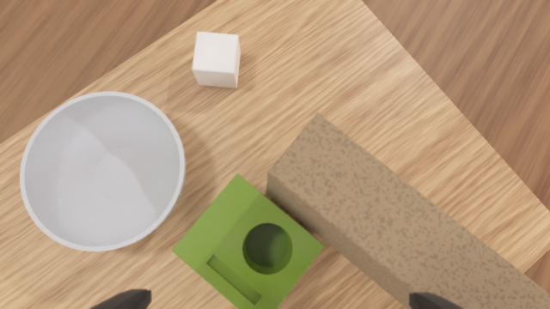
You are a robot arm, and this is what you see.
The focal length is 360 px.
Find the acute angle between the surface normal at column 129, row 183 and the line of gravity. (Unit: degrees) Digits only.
0

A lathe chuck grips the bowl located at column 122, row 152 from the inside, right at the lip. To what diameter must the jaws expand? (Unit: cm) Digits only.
11.0

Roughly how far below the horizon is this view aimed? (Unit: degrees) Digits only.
79

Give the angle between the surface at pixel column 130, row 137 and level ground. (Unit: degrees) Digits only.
28

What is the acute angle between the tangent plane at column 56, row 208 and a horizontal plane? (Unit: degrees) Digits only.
54

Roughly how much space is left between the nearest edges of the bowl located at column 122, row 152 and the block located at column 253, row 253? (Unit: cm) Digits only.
2.0

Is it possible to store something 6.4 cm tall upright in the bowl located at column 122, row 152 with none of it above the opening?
no

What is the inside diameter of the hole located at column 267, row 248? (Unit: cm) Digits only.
3.4

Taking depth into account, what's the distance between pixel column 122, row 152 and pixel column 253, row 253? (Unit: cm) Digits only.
13.8

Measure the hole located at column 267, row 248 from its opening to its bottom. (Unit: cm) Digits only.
4.2

